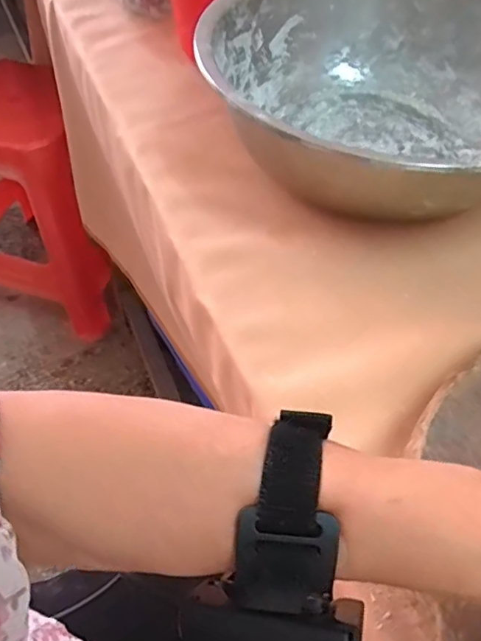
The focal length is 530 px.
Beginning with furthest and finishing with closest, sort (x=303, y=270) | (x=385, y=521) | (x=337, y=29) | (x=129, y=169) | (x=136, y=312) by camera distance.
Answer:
1. (x=136, y=312)
2. (x=337, y=29)
3. (x=129, y=169)
4. (x=303, y=270)
5. (x=385, y=521)

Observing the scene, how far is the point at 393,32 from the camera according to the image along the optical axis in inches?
23.94

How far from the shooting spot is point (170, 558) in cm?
19.4

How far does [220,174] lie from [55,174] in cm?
61.9

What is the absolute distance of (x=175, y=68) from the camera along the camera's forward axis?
0.638 m

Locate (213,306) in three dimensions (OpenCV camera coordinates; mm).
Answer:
(-22, -11, 420)

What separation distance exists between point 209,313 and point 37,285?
0.934 metres

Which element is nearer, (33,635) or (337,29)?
(33,635)

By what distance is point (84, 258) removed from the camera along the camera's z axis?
1173 mm

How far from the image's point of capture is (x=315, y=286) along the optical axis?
0.426 m

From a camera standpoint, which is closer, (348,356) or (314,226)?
(348,356)

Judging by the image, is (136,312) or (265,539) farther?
(136,312)

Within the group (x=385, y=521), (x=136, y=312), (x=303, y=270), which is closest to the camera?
(x=385, y=521)

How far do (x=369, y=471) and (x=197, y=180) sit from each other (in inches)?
14.90

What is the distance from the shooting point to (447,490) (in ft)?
0.629

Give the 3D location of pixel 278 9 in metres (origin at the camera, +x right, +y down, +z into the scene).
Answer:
(0.039, -0.328, 0.574)

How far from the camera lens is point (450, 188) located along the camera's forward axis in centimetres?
42.8

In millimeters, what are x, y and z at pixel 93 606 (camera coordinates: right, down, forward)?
(-111, 217, 399)

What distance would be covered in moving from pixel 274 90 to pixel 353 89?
0.313 feet

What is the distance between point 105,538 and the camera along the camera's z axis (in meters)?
0.191

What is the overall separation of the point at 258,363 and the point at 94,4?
60.5 centimetres

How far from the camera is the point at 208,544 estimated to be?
0.626 ft

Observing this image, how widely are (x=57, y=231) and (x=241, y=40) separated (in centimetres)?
70.9
